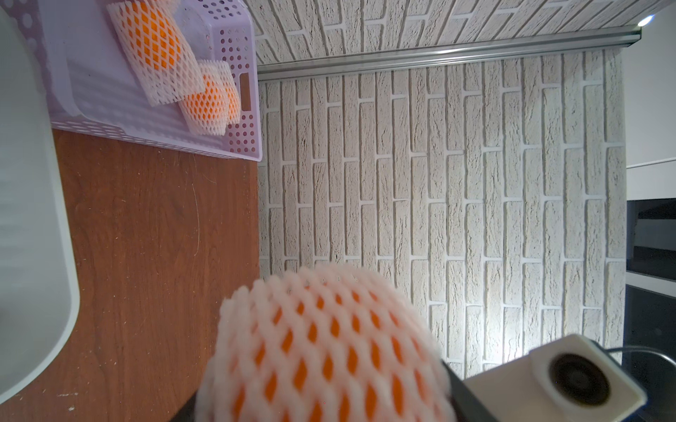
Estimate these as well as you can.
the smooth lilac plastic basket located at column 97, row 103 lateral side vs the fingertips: left
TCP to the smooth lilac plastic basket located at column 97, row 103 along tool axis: 0.22m
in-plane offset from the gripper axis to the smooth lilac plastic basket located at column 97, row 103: 0.25m left and 0.08m up
